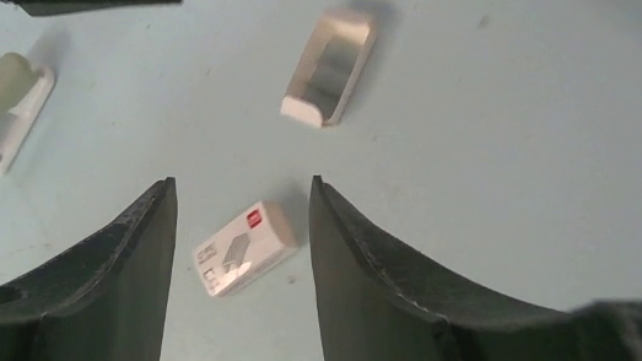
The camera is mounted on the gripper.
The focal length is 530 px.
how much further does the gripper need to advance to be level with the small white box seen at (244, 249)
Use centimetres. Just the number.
4.5
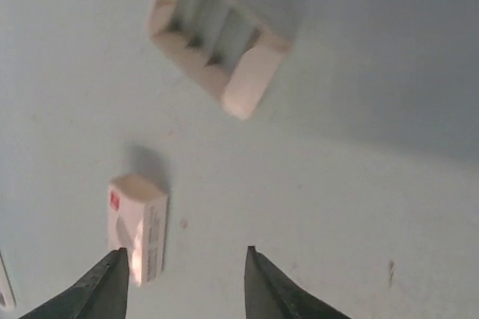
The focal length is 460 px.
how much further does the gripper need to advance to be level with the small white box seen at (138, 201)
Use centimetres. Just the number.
6.4
